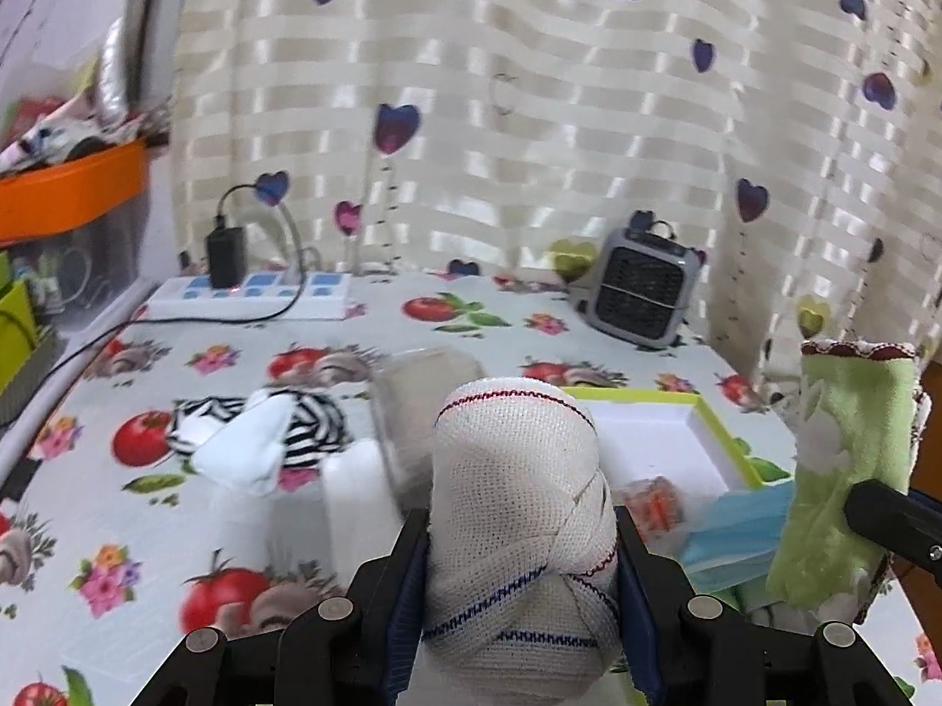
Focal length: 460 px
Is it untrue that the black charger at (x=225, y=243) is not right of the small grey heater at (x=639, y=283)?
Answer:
no
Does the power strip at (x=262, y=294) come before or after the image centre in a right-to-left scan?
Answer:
after
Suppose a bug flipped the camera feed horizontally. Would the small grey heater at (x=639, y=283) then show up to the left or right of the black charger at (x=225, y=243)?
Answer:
left
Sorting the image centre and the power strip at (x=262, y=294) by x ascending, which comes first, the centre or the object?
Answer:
the object
